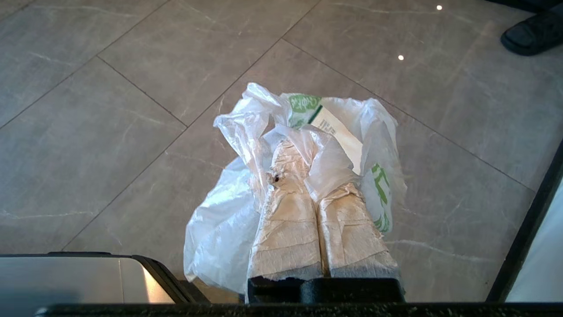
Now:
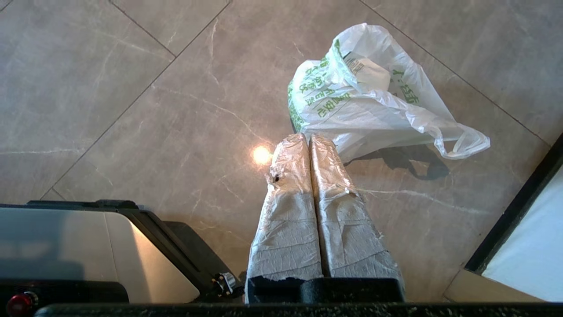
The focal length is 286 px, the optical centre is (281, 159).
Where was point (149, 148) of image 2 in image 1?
[159, 208]
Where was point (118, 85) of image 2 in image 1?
[135, 152]
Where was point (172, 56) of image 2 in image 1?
[184, 126]
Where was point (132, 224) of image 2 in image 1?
[144, 269]
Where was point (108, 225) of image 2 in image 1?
[122, 270]
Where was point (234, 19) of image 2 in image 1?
[238, 94]
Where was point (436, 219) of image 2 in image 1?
[439, 269]
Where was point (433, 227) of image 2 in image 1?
[437, 276]
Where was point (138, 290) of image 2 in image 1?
out of view
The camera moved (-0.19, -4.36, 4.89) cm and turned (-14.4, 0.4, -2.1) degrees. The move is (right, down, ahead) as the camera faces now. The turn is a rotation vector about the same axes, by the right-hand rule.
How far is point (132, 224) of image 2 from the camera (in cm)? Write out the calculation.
Same point in image 1: (144, 269)
Lens distortion: small
Corrected for the turn = (144, 269) rotated by (14.4, -0.4, 2.1) degrees = (147, 188)
Shift in y = 188 - 224 = -36 px
Pixels from centre = 188 - 159 = 29 px
Depth = (focal length · move down - pixels from centre · move ahead) / shift = (286 · (-4.36) - 29 · 4.89) / (-36) = (-1246.96 - 141.81) / (-36) = -1388.77 / (-36) = 38.6 cm
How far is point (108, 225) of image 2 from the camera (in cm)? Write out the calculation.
Same point in image 1: (122, 270)
Lens distortion: small
Corrected for the turn = (122, 270) rotated by (14.4, -0.4, 2.1) degrees = (126, 188)
Shift in y = 188 - 225 = -37 px
Pixels from centre = 188 - 159 = 29 px
Depth = (focal length · move down - pixels from centre · move ahead) / shift = (286 · (-4.36) - 29 · 4.89) / (-37) = (-1246.96 - 141.81) / (-37) = -1388.77 / (-37) = 37.5 cm
